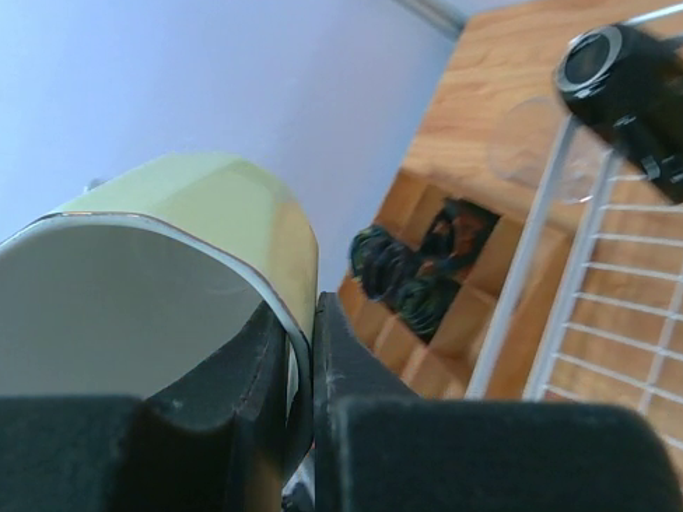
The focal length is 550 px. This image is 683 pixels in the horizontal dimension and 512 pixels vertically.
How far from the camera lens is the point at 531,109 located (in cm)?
65.4

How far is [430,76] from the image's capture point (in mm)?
929

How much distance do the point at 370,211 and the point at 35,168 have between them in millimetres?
528

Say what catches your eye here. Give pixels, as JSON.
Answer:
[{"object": "faint clear tumbler", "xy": [535, 146]}]

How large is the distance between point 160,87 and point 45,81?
0.503ft

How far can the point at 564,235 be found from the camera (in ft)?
1.600

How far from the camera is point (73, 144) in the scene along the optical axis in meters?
0.763

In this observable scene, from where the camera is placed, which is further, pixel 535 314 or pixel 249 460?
pixel 535 314

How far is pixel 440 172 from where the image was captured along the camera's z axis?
78.1cm

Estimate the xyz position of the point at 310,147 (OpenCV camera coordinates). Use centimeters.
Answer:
(-5.2, -17.9, 88.9)

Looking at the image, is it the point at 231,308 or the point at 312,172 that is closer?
the point at 231,308

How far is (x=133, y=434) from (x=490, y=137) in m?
0.725

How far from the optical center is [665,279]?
17.40 inches

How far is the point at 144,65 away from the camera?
0.767 meters

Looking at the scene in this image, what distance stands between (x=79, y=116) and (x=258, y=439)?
809mm

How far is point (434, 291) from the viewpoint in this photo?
0.598 metres

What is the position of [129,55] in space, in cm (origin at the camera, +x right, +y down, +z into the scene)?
(-30.3, -28.7, 75.6)

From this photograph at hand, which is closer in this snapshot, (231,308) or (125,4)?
(231,308)
